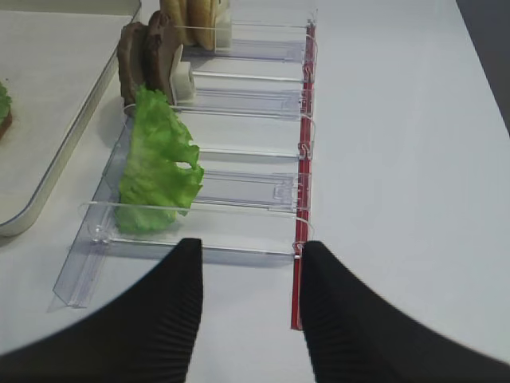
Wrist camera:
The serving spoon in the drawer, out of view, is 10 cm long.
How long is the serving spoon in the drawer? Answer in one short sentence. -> The serving spoon is 10 cm long.
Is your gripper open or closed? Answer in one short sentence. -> My gripper is open.
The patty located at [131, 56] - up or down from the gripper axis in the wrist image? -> Up.
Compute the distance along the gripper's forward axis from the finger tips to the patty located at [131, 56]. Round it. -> 25 centimetres.
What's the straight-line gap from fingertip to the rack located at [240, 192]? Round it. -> 23 centimetres.
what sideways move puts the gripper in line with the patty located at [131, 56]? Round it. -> 11 centimetres to the left.
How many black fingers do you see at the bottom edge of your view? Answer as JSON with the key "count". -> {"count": 2}
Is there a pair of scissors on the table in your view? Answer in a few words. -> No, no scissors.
